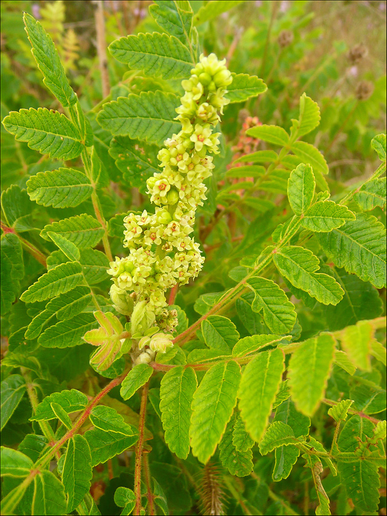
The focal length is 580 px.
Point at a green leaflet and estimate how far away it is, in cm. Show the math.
Position in the image: (212, 408)
Edges: (199, 460), (227, 362)
Size in the image = sqrt((227 - 199)^2 + (460 - 362)^2) = 102 px
True size ≈ 3.6 cm
Depth = focal length * true size / size in the image = 580 * 3.6 / 102 = 20.5 cm
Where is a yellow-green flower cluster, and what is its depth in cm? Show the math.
Position in the image: (172, 203)
Edges: (140, 359), (215, 56)
Size in the image = sqrt((215 - 140)^2 + (359 - 56)^2) = 312 px
True size ≈ 12.2 cm
Depth = focal length * true size / size in the image = 580 * 12.2 / 312 = 22.7 cm
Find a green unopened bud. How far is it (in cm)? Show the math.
Position in the image: (141, 318)
Edges: (139, 333), (144, 301)
Size in the image = sqrt((144 - 139)^2 + (333 - 301)^2) = 32 px
True size ≈ 1.4 cm
Depth = focal length * true size / size in the image = 580 * 1.4 / 32 = 25.4 cm
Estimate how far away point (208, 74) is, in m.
0.208
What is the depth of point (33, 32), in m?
0.242
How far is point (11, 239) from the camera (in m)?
0.291
